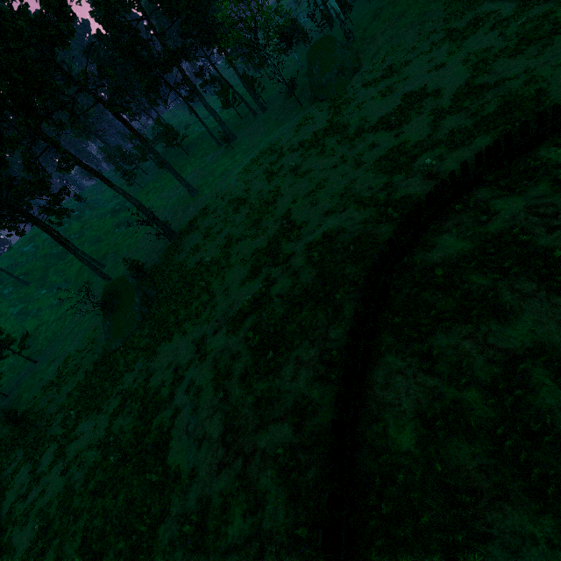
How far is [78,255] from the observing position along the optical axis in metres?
33.7

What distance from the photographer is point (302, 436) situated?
7637 millimetres

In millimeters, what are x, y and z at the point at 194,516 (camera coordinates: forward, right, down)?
(8289, -2551, 6981)

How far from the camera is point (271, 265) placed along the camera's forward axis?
1725cm

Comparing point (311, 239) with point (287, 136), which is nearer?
point (311, 239)

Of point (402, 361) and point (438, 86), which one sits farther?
point (438, 86)

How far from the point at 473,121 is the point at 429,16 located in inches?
879

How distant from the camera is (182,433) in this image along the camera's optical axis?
11.6 metres

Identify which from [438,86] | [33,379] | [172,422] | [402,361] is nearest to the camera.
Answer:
[402,361]

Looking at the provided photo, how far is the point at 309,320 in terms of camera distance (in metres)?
10.7

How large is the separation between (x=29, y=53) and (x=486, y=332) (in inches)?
1759

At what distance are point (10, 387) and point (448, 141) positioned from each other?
172 feet

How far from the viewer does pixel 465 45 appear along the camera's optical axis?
65.7 feet

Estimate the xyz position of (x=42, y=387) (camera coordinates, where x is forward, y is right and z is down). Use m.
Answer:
(29.67, -25.17, 11.27)

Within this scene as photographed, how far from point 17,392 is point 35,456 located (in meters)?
15.4

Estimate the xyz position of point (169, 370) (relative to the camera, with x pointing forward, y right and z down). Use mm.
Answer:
(16797, -6640, 5380)

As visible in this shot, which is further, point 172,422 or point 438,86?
point 438,86

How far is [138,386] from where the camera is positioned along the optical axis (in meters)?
18.3

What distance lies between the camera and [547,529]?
5.16 meters

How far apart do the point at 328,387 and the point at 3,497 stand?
87.3ft

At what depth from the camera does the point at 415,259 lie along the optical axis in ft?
32.9

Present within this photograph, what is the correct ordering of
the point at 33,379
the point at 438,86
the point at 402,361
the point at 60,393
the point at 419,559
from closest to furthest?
the point at 419,559 → the point at 402,361 → the point at 438,86 → the point at 60,393 → the point at 33,379

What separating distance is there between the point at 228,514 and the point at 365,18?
49200 mm
